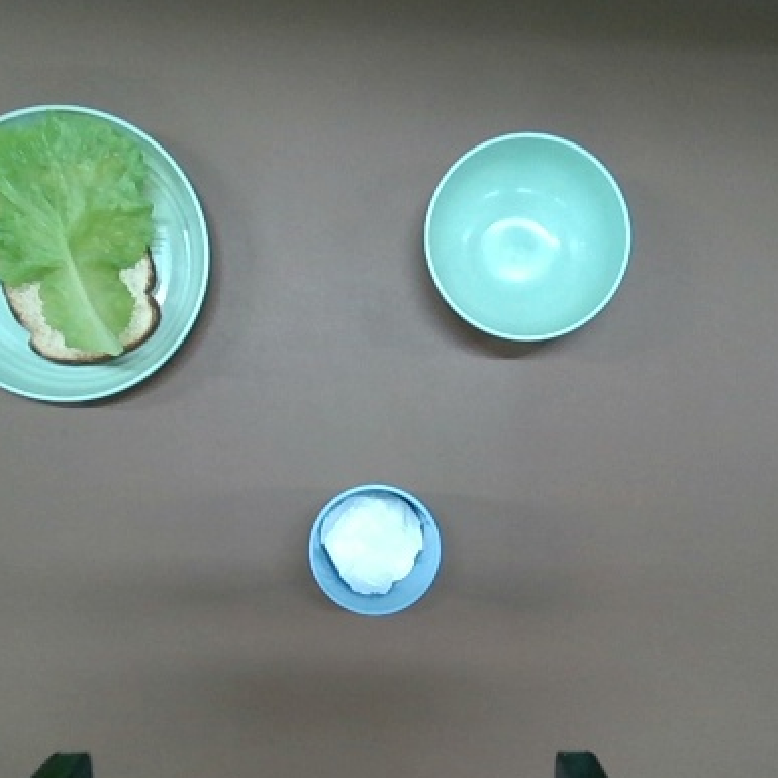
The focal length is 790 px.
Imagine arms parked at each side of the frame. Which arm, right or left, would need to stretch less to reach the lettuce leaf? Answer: Left
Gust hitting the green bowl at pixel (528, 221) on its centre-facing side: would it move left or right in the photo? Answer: Right
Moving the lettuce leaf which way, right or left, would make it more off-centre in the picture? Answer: Left
